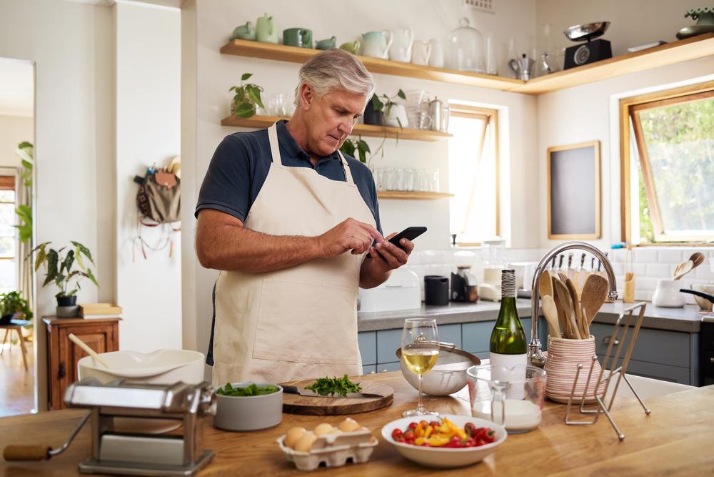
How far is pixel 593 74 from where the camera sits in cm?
446

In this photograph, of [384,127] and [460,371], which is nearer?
[460,371]

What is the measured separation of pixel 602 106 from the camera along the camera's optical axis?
465cm

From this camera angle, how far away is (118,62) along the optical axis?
534 centimetres

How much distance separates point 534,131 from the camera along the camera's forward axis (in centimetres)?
514

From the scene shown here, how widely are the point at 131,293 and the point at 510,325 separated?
447cm

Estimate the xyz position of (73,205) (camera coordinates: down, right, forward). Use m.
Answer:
(-0.26, -2.25, 5.32)

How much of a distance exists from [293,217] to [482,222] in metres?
3.22

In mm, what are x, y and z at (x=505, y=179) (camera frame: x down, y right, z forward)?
(-442, 1124, 5070)

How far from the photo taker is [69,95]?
17.3 ft

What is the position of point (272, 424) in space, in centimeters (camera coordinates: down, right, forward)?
(38, -17, 139)

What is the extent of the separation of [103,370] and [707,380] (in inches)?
123

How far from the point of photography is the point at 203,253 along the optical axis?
78.7 inches

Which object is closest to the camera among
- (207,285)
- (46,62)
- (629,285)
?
(207,285)

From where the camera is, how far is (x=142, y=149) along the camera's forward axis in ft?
18.0

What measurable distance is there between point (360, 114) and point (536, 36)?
3363 millimetres

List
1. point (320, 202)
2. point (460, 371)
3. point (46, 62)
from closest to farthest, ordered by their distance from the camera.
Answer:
point (460, 371) → point (320, 202) → point (46, 62)

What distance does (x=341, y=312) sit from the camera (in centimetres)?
219

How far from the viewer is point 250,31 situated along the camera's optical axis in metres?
3.71

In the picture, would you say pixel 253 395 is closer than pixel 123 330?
Yes

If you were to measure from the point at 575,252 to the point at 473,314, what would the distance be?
118 centimetres

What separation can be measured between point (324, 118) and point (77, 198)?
12.4 feet
